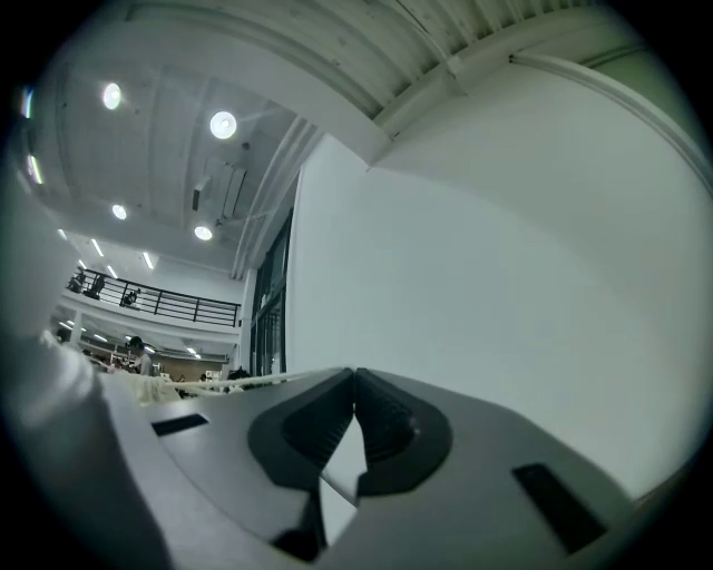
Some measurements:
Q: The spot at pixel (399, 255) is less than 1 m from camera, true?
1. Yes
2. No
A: 1.
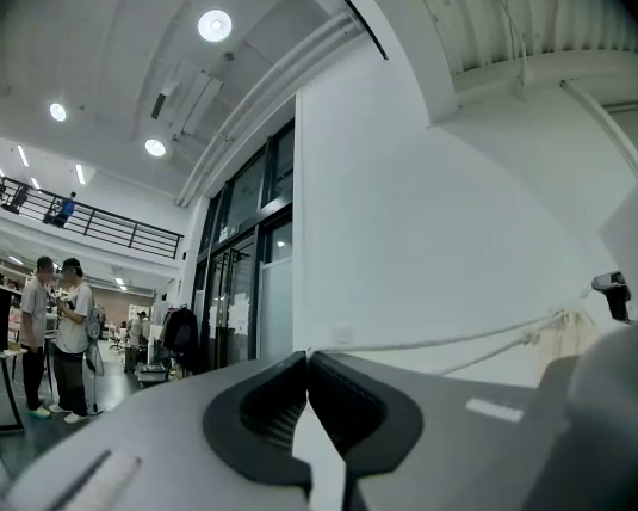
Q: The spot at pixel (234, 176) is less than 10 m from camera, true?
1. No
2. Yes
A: 2.
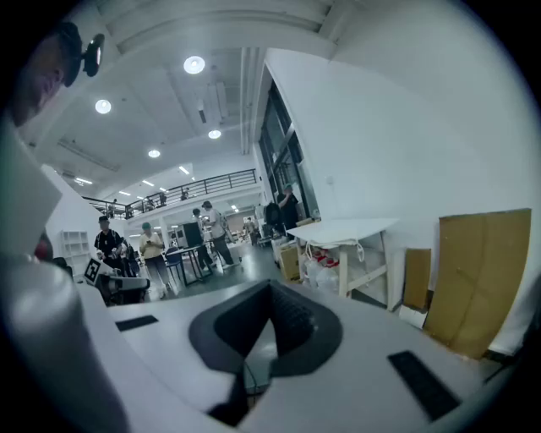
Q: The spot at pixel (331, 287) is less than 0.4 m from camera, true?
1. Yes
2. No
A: 2.
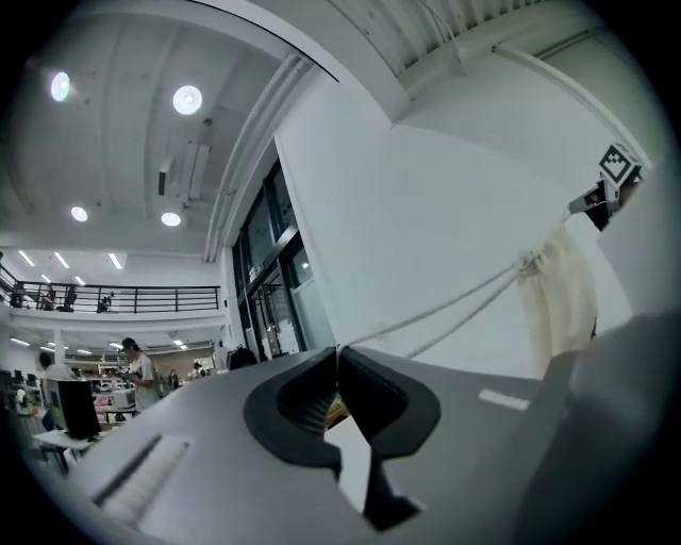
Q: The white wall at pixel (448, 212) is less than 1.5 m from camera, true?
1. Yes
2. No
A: 1.
